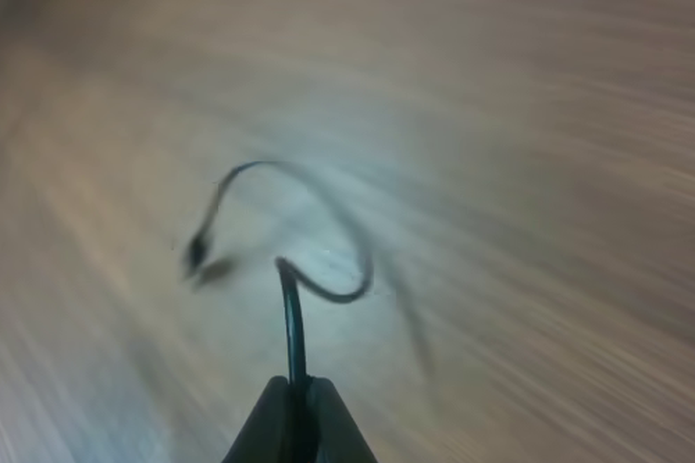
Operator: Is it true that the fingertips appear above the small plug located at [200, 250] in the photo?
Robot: no
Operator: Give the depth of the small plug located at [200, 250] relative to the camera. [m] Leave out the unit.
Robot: 0.283
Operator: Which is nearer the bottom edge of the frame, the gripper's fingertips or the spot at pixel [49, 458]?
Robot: the spot at pixel [49, 458]
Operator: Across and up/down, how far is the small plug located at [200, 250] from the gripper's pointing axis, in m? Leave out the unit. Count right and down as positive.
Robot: (-0.065, 0.057)
